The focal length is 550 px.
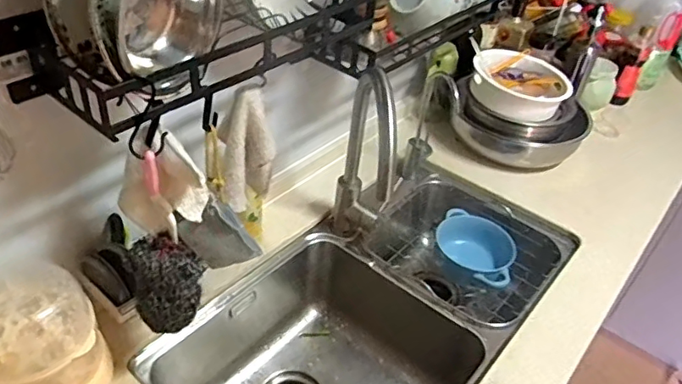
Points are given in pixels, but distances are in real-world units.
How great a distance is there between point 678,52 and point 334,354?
1376 millimetres

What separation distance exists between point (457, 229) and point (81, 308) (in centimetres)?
70.7

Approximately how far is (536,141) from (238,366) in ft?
2.412

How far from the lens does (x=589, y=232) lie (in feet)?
3.858

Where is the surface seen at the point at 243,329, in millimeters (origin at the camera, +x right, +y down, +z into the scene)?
(-179, 250, 997)

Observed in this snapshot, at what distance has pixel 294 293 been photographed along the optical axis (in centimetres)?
107.4

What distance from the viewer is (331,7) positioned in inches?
32.75

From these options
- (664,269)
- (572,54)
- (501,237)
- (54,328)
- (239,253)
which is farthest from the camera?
(664,269)

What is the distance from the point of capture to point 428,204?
118.5cm

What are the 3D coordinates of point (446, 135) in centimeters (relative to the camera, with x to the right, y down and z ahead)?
(24.6, -13.3, 130.4)

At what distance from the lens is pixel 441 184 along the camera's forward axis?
1.166 m

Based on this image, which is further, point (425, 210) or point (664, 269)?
point (664, 269)

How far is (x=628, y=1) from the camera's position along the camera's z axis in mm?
1524

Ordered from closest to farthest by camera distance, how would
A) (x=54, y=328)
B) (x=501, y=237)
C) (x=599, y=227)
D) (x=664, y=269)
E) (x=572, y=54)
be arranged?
1. (x=54, y=328)
2. (x=501, y=237)
3. (x=599, y=227)
4. (x=572, y=54)
5. (x=664, y=269)

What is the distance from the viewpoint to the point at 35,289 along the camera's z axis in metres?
0.608

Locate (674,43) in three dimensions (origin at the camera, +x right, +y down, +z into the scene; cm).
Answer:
(91.5, -40.7, 155.4)

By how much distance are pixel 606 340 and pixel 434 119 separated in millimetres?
1045

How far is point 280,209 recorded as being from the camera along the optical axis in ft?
3.270

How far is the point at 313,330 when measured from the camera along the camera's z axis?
1.083 m

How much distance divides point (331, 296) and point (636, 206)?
75.8 centimetres

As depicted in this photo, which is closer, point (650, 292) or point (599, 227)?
point (599, 227)

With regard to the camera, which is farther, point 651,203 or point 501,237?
point 651,203

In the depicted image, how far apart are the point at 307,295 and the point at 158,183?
0.525 metres
